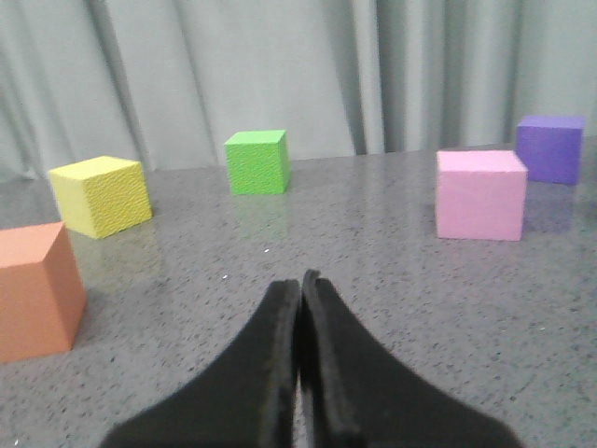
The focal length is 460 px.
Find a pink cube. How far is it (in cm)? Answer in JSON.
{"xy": [481, 184], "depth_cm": 35.7}
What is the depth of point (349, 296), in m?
0.309
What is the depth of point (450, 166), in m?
0.368
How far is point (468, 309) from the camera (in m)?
0.286
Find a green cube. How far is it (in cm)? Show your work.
Pixel: (257, 162)
Edge pixels: (256, 130), (258, 193)
Size in the image = sqrt((258 - 256)^2 + (193 - 130)^2) = 63 px
Physical size ≈ 7.5 cm
Distance from the camera = focal length * physical size / size in the image = 460 * 7.5 / 63 = 54.8 cm
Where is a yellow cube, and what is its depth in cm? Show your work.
Pixel: (100, 191)
Edge pixels: (57, 208), (144, 186)
Size in the image = sqrt((144 - 57)^2 + (208 - 186)^2) = 90 px
Physical size ≈ 8.3 cm
Distance from the camera = focal length * physical size / size in the image = 460 * 8.3 / 90 = 42.4 cm
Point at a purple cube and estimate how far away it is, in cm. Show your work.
Pixel: (548, 140)
Edge pixels: (545, 181), (551, 115)
Size in the image = sqrt((551 - 545)^2 + (181 - 115)^2) = 66 px
Physical size ≈ 7.5 cm
Distance from the camera = focal length * physical size / size in the image = 460 * 7.5 / 66 = 52.3 cm
